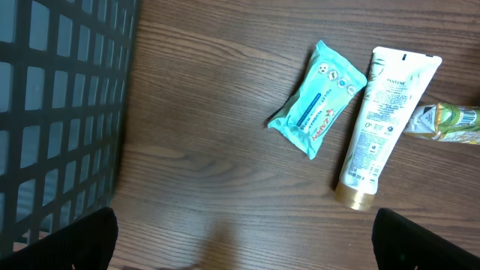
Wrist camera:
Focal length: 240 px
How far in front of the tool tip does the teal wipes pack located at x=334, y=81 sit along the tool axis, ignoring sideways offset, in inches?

9.1 inches

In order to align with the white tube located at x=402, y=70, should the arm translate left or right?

Right

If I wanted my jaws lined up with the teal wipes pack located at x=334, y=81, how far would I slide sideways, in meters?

Right by 0.116 meters

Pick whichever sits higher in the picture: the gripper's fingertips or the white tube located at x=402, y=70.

The white tube located at x=402, y=70

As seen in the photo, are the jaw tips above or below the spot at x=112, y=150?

Below

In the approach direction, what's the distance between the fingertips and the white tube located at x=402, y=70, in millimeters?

251 millimeters

